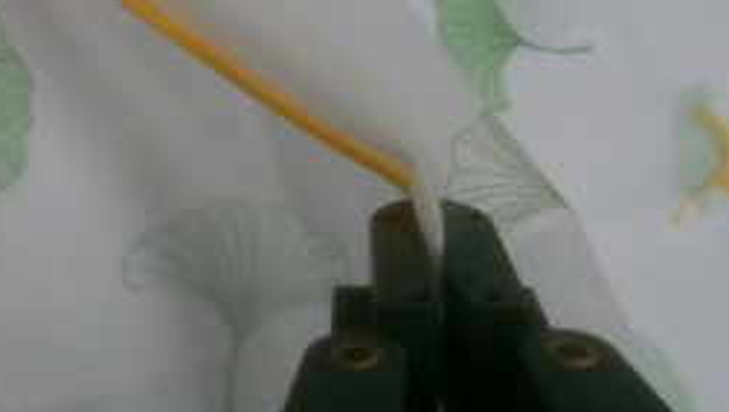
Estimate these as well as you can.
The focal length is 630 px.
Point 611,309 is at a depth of 7.5 inches.
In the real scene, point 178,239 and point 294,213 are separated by 1.1 inches, point to point.
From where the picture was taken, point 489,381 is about 3.1 inches away.
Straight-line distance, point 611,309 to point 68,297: 5.9 inches.
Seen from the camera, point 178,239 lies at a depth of 5.6 inches.
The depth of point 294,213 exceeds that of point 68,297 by 1.1 inches.
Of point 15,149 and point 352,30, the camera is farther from point 352,30.
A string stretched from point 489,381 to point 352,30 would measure 4.9 inches.
